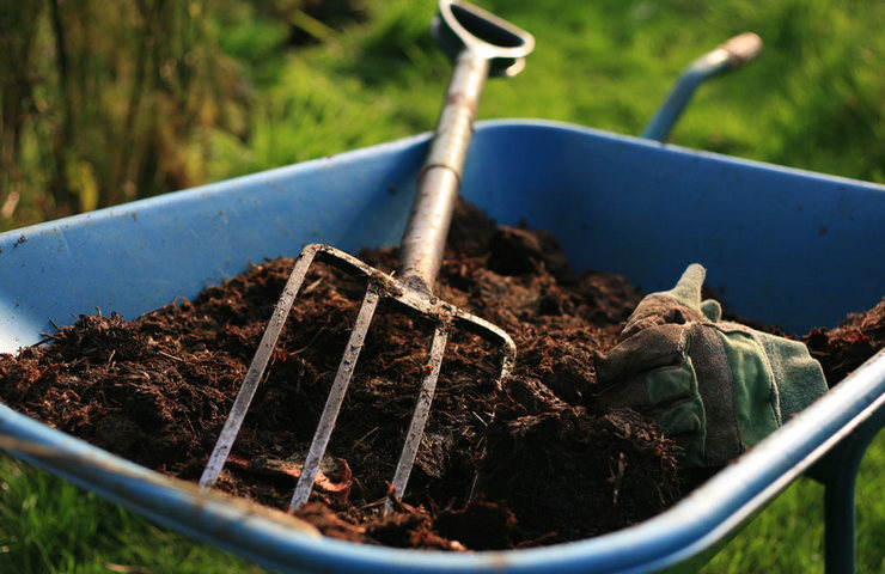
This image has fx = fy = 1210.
**Question:** How long would a straight line from the glove finger at 652,390 to point 878,118 be? Round it. Answer in a sentence.
**Answer:** distance from the glove finger at 652,390 to point 878,118 is roughly 5 feet

**Question:** At what distance from the camera does the fork tine at 257,370 appear? Round it. Answer in a sentence.
**Answer:** The depth of the fork tine at 257,370 is 4 feet.

**Question:** Could you tell me how far apart the glove cuff at 793,373 and the wheelbarrow handle at 699,75 really are? Round it. Answer in a sentence.
**Answer:** The estimated distance from the wheelbarrow handle at 699,75 to the glove cuff at 793,373 is 2 feet.

